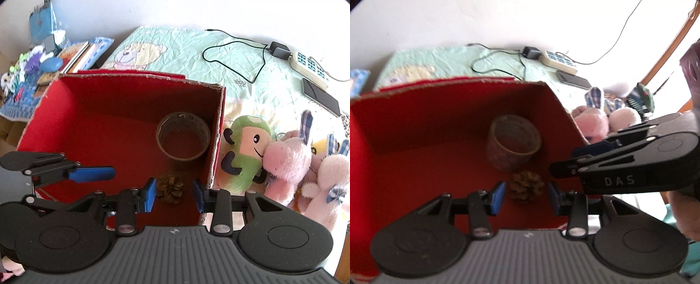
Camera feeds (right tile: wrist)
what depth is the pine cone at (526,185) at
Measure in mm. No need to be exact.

235

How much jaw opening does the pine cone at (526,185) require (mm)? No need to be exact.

53

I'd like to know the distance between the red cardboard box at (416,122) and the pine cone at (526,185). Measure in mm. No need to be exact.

187

